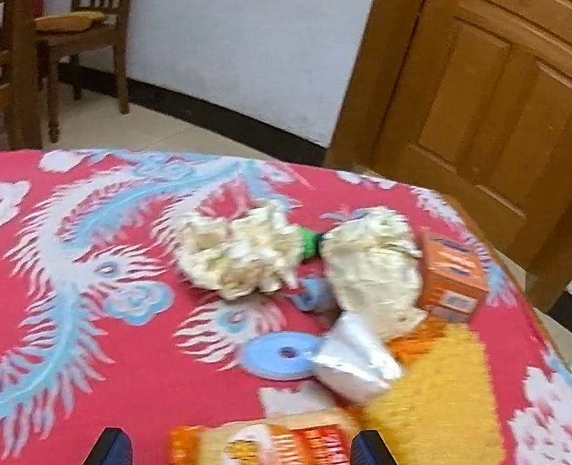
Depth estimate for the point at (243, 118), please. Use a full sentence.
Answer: In this image, the depth of the point at (243, 118) is roughly 64.8 inches.
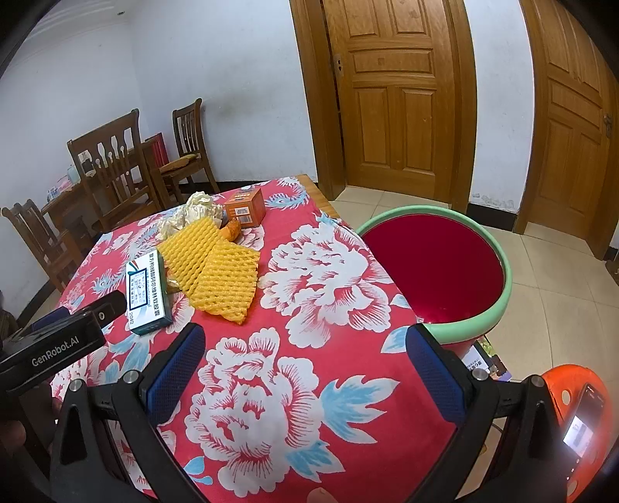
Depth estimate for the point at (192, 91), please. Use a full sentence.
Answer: In this image, the depth of the point at (192, 91) is roughly 58.0 inches.
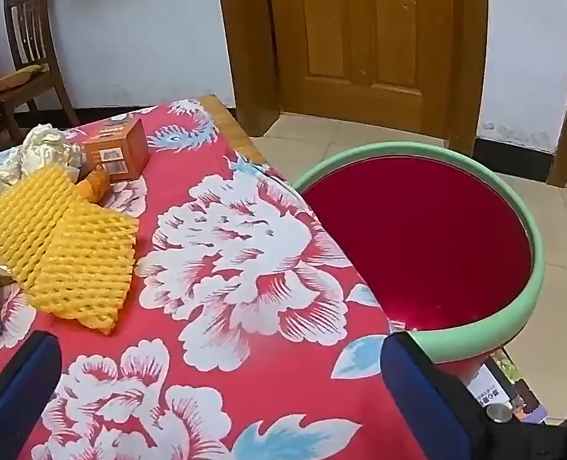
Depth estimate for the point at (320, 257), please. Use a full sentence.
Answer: In this image, the depth of the point at (320, 257) is roughly 9.3 inches.
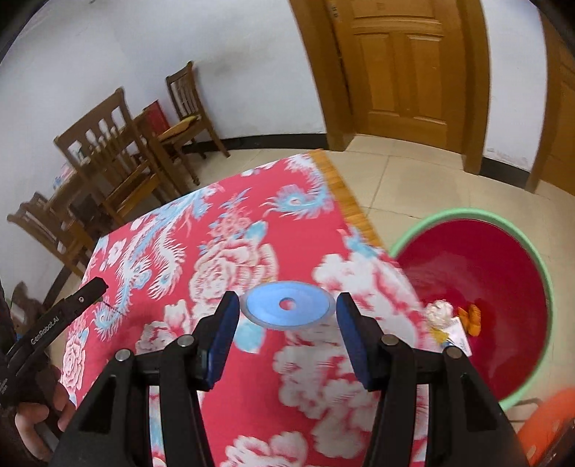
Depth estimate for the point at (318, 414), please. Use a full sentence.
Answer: In this image, the depth of the point at (318, 414) is roughly 5.1 inches.
